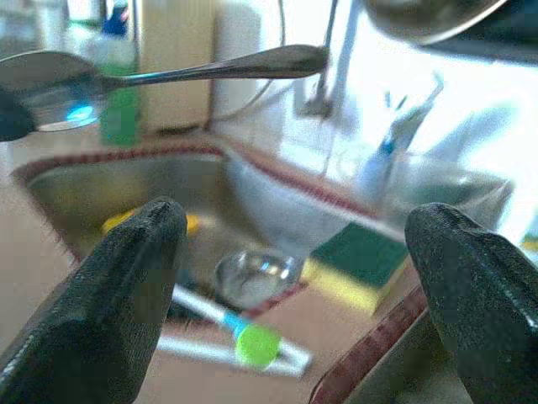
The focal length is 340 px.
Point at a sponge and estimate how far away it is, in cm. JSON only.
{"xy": [354, 268], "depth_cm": 27.9}
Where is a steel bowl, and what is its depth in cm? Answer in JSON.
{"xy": [250, 277], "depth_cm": 53.5}
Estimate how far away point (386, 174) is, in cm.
43.6
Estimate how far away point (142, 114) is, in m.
0.611
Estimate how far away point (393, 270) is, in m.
0.281
